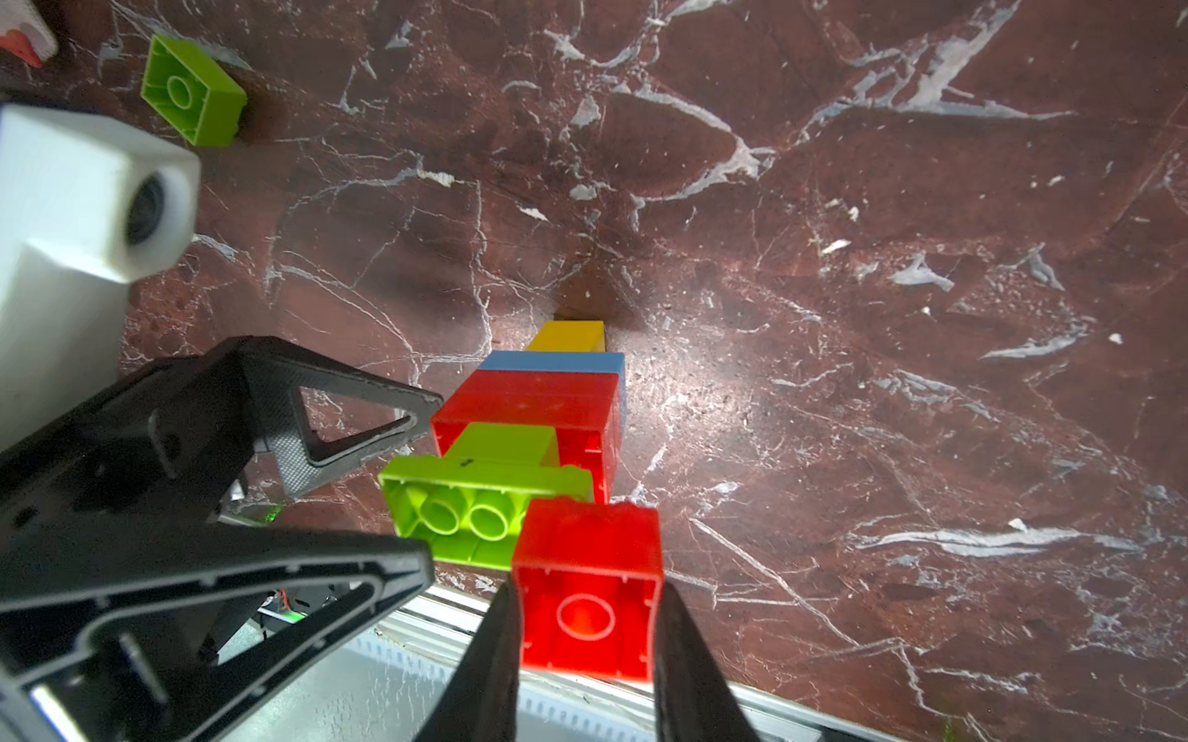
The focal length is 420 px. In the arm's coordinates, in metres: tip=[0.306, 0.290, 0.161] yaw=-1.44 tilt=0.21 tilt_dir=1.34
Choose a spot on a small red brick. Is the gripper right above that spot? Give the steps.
Small red brick: pixel (588, 566)
Going straight down, the gripper lands at: (587, 601)
Offset right in the picture ≈ 0.001 m
Offset up in the picture ≈ 0.013 m
Picture right, in the arm's axes = (cos(yaw), sin(yaw)) = (cos(-1.44), sin(-1.44)) = (0.130, -0.991)
Picture up, in the arm's axes = (-sin(yaw), cos(yaw)) = (0.991, 0.130)
Move = offset right × picture right + offset up × picture up = 0.001 × (0.130, -0.991) + 0.013 × (0.991, 0.130) = (0.013, 0.001) m
New position = tip + move = (0.306, 0.290) + (0.013, 0.001) = (0.319, 0.291) m
Length of the move = √(0.013² + 0.001²) = 0.013 m
Lined up (within 0.02 m)? 0.013 < 0.02, so yes
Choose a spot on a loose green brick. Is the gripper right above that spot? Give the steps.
Loose green brick: pixel (192, 89)
Going straight down, the gripper lands at: (587, 601)
Offset right in the picture ≈ -0.224 m
Offset up in the picture ≈ 0.120 m
Picture right, in the arm's axes = (cos(yaw), sin(yaw)) = (cos(-1.44), sin(-1.44)) = (0.130, -0.991)
Picture up, in the arm's axes = (-sin(yaw), cos(yaw)) = (0.991, 0.130)
Move = offset right × picture right + offset up × picture up = -0.224 × (0.130, -0.991) + 0.120 × (0.991, 0.130) = (0.090, 0.238) m
New position = tip + move = (0.306, 0.290) + (0.090, 0.238) = (0.396, 0.528) m
Length of the move = √(0.090² + 0.238²) = 0.254 m
Lined up (within 0.02 m)? 0.254 ≥ 0.02, so no
